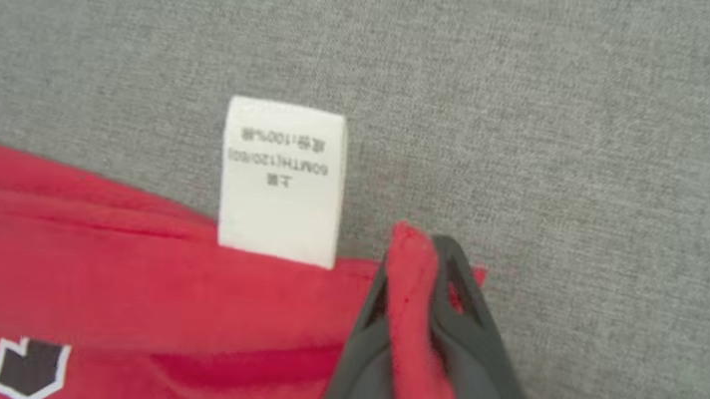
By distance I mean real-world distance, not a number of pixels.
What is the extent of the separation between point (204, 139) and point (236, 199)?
0.06 meters

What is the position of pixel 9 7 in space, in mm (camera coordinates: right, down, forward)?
(-137, -76, 207)

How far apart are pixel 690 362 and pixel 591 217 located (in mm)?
43

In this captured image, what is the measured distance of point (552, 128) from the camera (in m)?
0.13

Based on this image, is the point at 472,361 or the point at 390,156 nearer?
the point at 472,361

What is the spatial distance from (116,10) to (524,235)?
0.17 metres

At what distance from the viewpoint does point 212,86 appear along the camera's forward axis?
169 millimetres

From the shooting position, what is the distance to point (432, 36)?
0.15m

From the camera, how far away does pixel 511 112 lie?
0.453 feet

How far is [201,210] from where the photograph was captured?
0.520 ft

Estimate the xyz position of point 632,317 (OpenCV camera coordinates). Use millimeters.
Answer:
(71, 30, 118)

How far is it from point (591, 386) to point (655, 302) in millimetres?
27

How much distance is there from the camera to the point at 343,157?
0.333ft

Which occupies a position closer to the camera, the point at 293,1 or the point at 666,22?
the point at 666,22

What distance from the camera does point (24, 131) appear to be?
0.19m

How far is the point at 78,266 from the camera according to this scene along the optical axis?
154 millimetres

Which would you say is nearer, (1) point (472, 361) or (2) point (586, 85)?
(1) point (472, 361)

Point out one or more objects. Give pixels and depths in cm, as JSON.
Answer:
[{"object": "white care label", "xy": [281, 180], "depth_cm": 10.5}]
